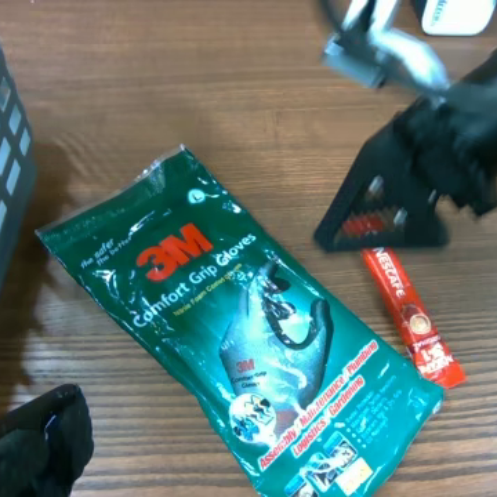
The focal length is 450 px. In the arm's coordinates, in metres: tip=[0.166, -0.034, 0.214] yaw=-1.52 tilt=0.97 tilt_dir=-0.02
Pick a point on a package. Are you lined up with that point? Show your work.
Package: pixel (319, 402)
Going straight down, the gripper lands at: (263, 469)
Offset right in the picture ≈ 0.035 m
Offset up in the picture ≈ 0.041 m
Picture right, in the arm's axes = (cos(yaw), sin(yaw)) = (cos(-1.52), sin(-1.52)) = (0.051, -0.999)
Picture up, in the arm's axes = (-sin(yaw), cos(yaw)) = (0.999, 0.051)
Move = offset right × picture right + offset up × picture up = 0.035 × (0.051, -0.999) + 0.041 × (0.999, 0.051) = (0.043, -0.033) m
Target = tip + move = (0.166, -0.034) + (0.043, -0.033) = (0.209, -0.067) m
Length of the move = √(0.043² + (-0.033)²) = 0.054 m
Lined up (within 0.02 m)? 0.054 ≥ 0.02, so no
